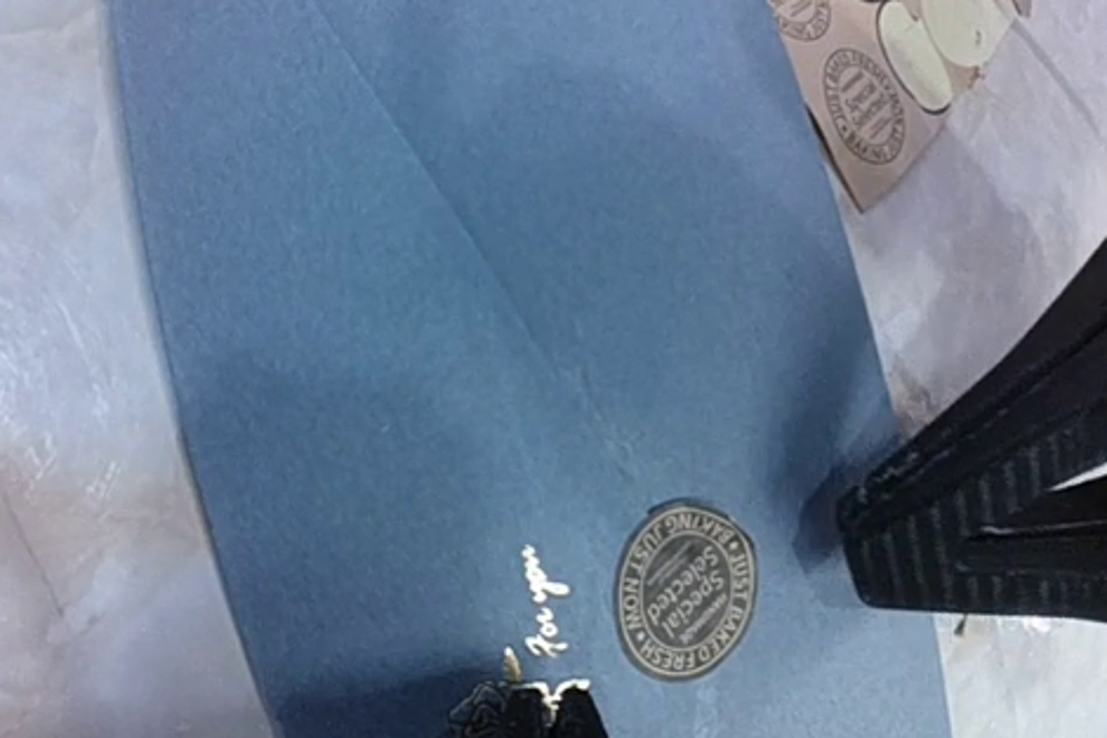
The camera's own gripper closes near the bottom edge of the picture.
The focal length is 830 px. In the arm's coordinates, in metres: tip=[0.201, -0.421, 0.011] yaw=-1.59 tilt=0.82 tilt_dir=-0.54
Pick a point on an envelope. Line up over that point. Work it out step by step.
Envelope: pixel (521, 347)
Going straight down, the gripper lands at: (529, 712)
Gap right in the picture: about -0.002 m
Gap up in the picture: about 0.047 m
Picture right, in the arm's axes = (cos(yaw), sin(yaw)) = (cos(-1.59), sin(-1.59)) = (-0.019, -1.000)
Picture up, in the arm's axes = (-sin(yaw), cos(yaw)) = (1.000, -0.019)
Move = gap right * picture right + gap up * picture up = -0.002 * (-0.019, -1.000) + 0.047 * (1.000, -0.019) = (0.047, 0.001) m
Target = tip + move = (0.201, -0.421) + (0.047, 0.001) = (0.248, -0.420) m
Length of the move = sqrt(0.047^2 + 0.001^2) = 0.047 m
Lined up before the move (within 0.02 m)? 0.047 >= 0.02, so no
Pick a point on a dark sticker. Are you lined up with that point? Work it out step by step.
Dark sticker: pixel (684, 595)
Going straight down, the gripper lands at: (529, 712)
Gap right in the picture: about 0.023 m
Gap up in the picture: about 0.013 m
Picture right, in the arm's axes = (cos(yaw), sin(yaw)) = (cos(-1.59), sin(-1.59)) = (-0.019, -1.000)
Picture up, in the arm's axes = (-sin(yaw), cos(yaw)) = (1.000, -0.019)
Move = gap right * picture right + gap up * picture up = 0.023 * (-0.019, -1.000) + 0.013 * (1.000, -0.019) = (0.013, -0.023) m
Target = tip + move = (0.201, -0.421) + (0.013, -0.023) = (0.214, -0.444) m
Length of the move = sqrt(0.013^2 + (-0.023)^2) = 0.026 m
Lined up (within 0.02 m)? 0.026 >= 0.02, so no
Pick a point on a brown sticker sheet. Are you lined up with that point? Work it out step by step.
Brown sticker sheet: pixel (893, 5)
Going straight down, the gripper lands at: (529, 712)
Gap right in the picture: about 0.092 m
Gap up in the picture: about 0.131 m
Picture right, in the arm's axes = (cos(yaw), sin(yaw)) = (cos(-1.59), sin(-1.59)) = (-0.019, -1.000)
Picture up, in the arm's axes = (-sin(yaw), cos(yaw)) = (1.000, -0.019)
Move = gap right * picture right + gap up * picture up = 0.092 * (-0.019, -1.000) + 0.131 * (1.000, -0.019) = (0.129, -0.094) m
Target = tip + move = (0.201, -0.421) + (0.129, -0.094) = (0.330, -0.515) m
Length of the move = sqrt(0.129^2 + (-0.094)^2) = 0.160 m
Lined up (within 0.02 m)? 0.160 >= 0.02, so no
